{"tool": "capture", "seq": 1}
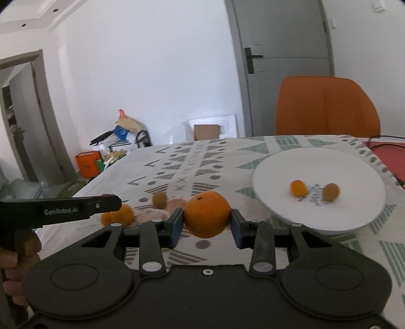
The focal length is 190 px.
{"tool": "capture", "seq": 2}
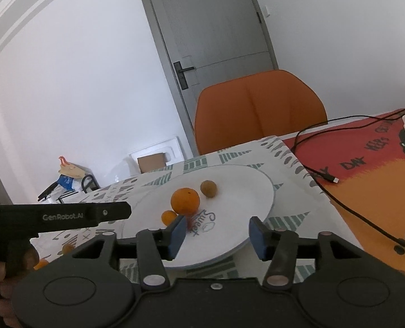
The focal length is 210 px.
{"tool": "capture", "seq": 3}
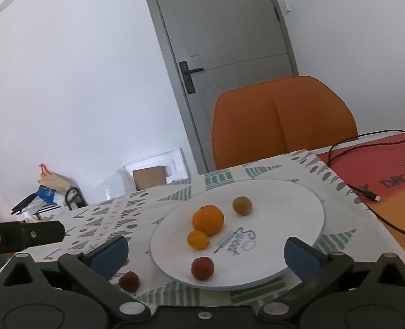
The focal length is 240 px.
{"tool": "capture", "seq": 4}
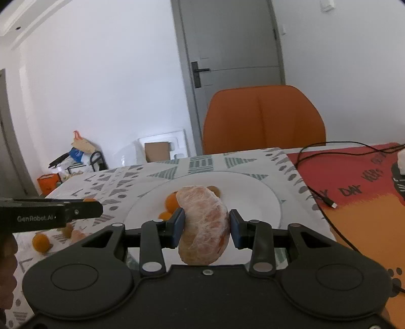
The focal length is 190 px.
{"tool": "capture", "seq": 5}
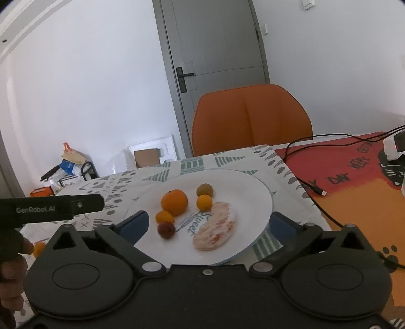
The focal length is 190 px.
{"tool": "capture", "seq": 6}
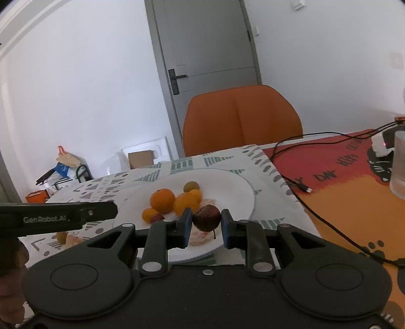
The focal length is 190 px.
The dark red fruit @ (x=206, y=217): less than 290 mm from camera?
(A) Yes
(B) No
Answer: A
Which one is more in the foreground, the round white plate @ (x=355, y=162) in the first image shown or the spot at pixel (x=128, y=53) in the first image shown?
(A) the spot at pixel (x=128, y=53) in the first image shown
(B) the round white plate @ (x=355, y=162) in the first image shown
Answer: B
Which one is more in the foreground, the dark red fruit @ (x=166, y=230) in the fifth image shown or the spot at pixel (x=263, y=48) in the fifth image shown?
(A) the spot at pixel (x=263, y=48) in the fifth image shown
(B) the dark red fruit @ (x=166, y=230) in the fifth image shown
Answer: B
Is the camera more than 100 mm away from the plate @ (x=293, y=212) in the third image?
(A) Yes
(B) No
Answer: A
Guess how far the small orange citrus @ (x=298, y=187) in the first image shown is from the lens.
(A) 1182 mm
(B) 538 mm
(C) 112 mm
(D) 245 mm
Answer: D
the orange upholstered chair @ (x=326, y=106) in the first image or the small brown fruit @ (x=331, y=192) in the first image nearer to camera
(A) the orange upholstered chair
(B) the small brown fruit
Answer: B
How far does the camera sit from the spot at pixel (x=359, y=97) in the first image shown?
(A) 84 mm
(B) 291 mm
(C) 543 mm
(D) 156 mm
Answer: C
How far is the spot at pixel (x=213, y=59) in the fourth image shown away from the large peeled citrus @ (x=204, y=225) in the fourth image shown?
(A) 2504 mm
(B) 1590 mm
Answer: B
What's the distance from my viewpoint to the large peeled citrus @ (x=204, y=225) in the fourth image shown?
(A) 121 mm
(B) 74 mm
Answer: A
